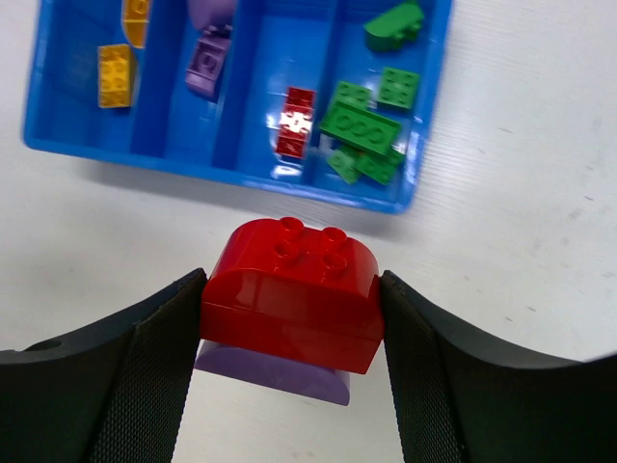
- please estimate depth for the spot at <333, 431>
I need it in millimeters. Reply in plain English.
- From the lens, the spot at <333, 431> is about 377 millimeters away.
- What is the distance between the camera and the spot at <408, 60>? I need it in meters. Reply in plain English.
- Relative to the camera, the spot at <408, 60> sits at a depth of 0.351 meters.
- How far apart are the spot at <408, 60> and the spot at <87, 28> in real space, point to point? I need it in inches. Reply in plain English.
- A straight line from the spot at <408, 60> to the spot at <87, 28> would be 12.4 inches long.
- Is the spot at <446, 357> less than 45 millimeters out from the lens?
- no
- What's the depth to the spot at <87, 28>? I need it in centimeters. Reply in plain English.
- The z-distance from the camera to the spot at <87, 28> is 36.7 centimeters.
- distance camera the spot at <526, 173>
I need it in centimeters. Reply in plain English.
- Along the camera's viewing axis, the spot at <526, 173> is 34.0 centimeters out.
